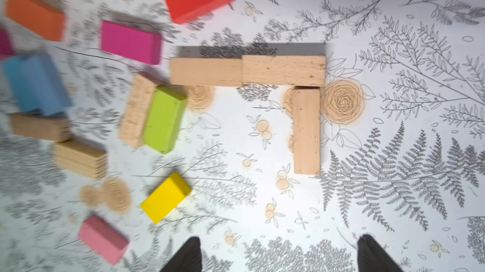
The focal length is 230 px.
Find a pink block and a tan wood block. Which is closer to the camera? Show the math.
Pink block: at (130, 43), depth: about 22.9 cm
Tan wood block: at (284, 70), depth: about 20.5 cm
Comparison: 20.5 < 22.9
Answer: tan wood block
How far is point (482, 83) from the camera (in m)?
0.190
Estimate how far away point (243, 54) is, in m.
0.224
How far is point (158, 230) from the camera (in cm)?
28.7
